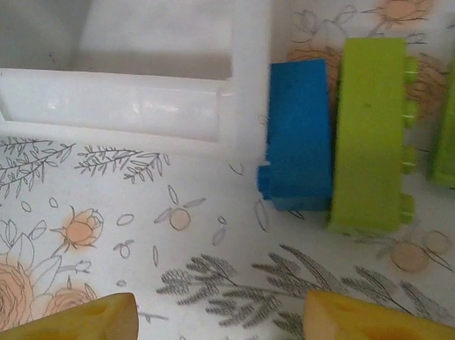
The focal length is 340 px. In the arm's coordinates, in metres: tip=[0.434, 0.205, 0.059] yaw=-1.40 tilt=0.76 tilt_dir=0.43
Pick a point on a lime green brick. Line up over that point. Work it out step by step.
Lime green brick: at (375, 112)
Going straight down, the gripper lands at: (245, 299)
Error right in the picture ≈ 0.049 m
Error up in the picture ≈ 0.057 m
Picture right, in the arm's axes = (cos(yaw), sin(yaw)) = (cos(-1.40), sin(-1.40)) = (0.170, -0.985)
Picture up, in the arm's axes = (-sin(yaw), cos(yaw)) = (0.985, 0.170)
Move = error right × picture right + error up × picture up = 0.049 × (0.170, -0.985) + 0.057 × (0.985, 0.170) = (0.064, -0.039) m
Goal = tip + move = (0.434, 0.205) + (0.064, -0.039) = (0.498, 0.166) m
Distance to move = √(0.064² + (-0.039)²) = 0.075 m
Lined up before moving (within 0.02 m)? 0.075 ≥ 0.02, so no
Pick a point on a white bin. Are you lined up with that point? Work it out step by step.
White bin: at (135, 59)
Going straight down, the gripper lands at: (245, 299)
Error right in the picture ≈ -0.050 m
Error up in the picture ≈ 0.113 m
Picture right, in the arm's axes = (cos(yaw), sin(yaw)) = (cos(-1.40), sin(-1.40)) = (0.170, -0.985)
Picture up, in the arm's axes = (-sin(yaw), cos(yaw)) = (0.985, 0.170)
Move = error right × picture right + error up × picture up = -0.050 × (0.170, -0.985) + 0.113 × (0.985, 0.170) = (0.103, 0.068) m
Goal = tip + move = (0.434, 0.205) + (0.103, 0.068) = (0.537, 0.273) m
Distance to move = √(0.103² + 0.068²) = 0.123 m
Lined up (within 0.02 m)? 0.123 ≥ 0.02, so no
